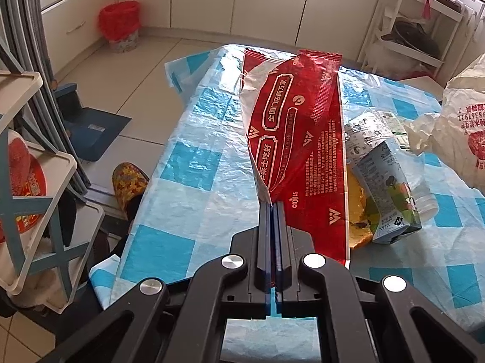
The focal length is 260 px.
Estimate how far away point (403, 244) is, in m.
0.245
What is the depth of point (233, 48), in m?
0.478
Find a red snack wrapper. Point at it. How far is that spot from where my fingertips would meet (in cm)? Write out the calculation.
Where the fingertips would meet: pixel (265, 211), depth ~ 13.1 cm
Red snack wrapper: pixel (290, 100), depth ~ 14.9 cm
Forward = object depth - fingertip depth = 14.9 - 13.1 = 1.8 cm
Right of the fingertips ~ 1.4 cm
Down from the fingertips ~ -6.0 cm
Total distance = sqrt(forward**2 + right**2 + down**2) = sqrt(1.8**2 + 1.4**2 + (-6.0)**2) = 6.4 cm
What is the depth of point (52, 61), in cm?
85.5
